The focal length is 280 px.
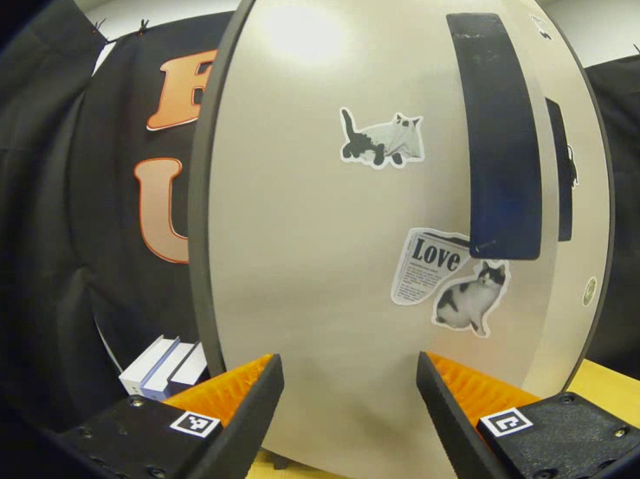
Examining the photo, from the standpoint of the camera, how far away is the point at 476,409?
0.250ft

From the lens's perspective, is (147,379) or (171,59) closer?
(147,379)

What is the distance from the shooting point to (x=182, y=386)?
23.7 cm

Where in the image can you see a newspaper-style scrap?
(425, 266)

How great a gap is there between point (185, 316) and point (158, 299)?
9.3 centimetres

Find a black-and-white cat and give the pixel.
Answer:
[471,300]

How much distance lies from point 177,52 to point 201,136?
2.514ft

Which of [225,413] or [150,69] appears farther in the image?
[150,69]

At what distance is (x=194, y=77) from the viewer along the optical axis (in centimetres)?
59.6

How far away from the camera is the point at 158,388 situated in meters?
0.234

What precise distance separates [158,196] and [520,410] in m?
0.757

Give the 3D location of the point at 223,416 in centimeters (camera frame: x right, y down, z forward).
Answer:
(-4.0, 7.9, 8.3)

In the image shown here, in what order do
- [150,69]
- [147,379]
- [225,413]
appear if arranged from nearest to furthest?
1. [225,413]
2. [147,379]
3. [150,69]

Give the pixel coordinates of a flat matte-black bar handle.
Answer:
(501, 136)

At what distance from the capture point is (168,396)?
0.762 ft

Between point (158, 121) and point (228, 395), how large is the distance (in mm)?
770

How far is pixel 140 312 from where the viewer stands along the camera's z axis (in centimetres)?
65.3

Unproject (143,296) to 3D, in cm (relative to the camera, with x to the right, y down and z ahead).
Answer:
(-49.8, 18.6, 64.8)

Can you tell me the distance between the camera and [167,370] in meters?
0.280

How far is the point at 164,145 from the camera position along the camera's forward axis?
23.65 inches

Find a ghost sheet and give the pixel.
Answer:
[382, 140]
